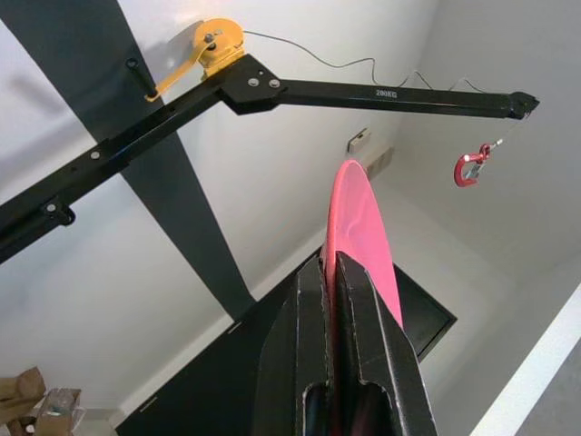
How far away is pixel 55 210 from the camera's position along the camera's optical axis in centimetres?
72.4

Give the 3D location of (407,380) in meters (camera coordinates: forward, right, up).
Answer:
(0.067, 0.021, -0.030)

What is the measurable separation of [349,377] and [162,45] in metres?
1.000

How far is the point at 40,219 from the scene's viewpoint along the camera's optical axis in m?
0.719

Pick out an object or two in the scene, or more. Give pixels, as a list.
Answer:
- red hook [470, 166]

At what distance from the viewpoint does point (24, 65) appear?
2.361 ft

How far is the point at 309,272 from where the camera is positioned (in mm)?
95

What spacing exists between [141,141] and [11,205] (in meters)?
0.279

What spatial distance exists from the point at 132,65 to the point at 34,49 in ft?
0.594

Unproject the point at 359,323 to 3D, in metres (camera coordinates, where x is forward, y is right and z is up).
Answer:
(0.077, 0.014, -0.023)

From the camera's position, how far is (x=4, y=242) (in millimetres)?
698

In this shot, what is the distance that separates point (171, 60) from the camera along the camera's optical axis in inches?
37.02

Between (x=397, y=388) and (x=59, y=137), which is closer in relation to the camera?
(x=397, y=388)

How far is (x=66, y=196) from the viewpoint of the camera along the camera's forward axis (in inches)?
29.56

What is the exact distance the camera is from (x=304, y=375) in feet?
0.218

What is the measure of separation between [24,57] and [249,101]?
45.0 centimetres

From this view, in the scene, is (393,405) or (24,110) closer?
(393,405)
